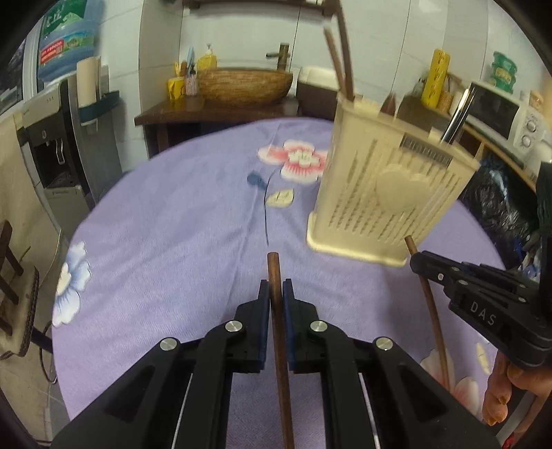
does the cream slotted utensil holder at (390,186) sit further than 0.09m away from the lens
Answer yes or no.
Answer: yes
does the wooden basin at (245,84) sit further than 1m away from the lens
Answer yes or no.
Answer: no
does the brown wooden chopstick at (275,269) sit further than 0.2m away from the lens
Answer yes or no.
Answer: no
does the purple floral tablecloth at (172,241) sit further than 0.09m away from the lens
Answer yes or no.
Answer: yes
does pixel (381,211) sit further than 0.1m away from the lens
Answer yes or no.
Answer: yes
does pixel (137,186) sit further than 0.1m away from the lens
Answer yes or no.
Answer: yes
depth from camera for pixel (434,325)
[m]
Answer: approx. 0.131m
